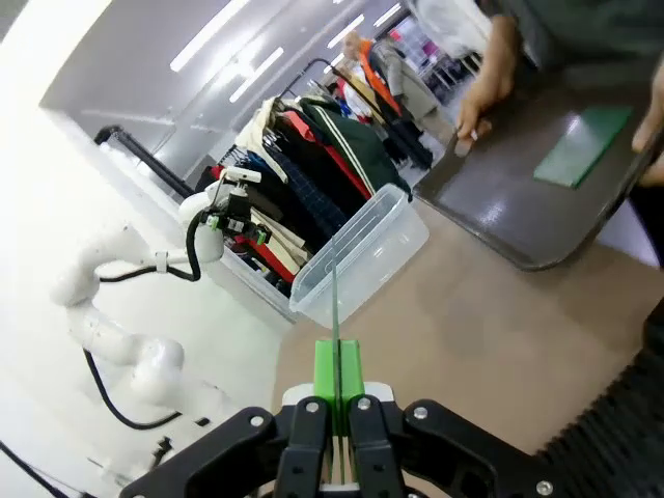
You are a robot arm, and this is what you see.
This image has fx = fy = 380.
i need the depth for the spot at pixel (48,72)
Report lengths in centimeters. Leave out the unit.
151.0
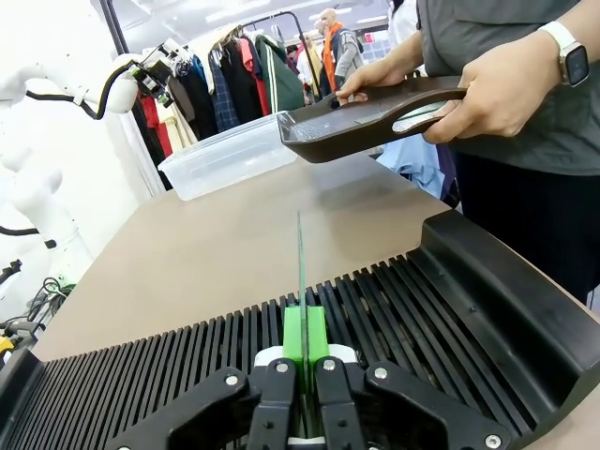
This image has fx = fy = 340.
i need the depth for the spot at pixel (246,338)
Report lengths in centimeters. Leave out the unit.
23.9
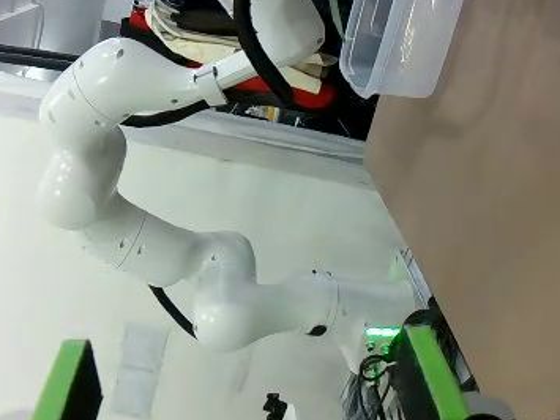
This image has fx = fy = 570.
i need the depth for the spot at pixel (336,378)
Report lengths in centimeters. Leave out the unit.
248.7
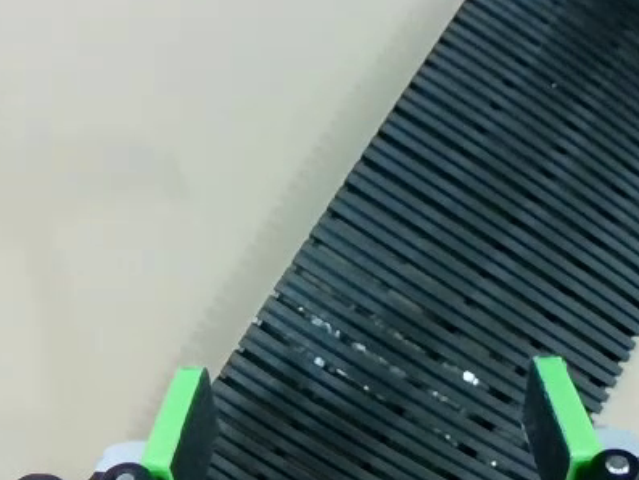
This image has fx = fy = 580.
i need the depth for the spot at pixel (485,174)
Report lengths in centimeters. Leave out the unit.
28.2
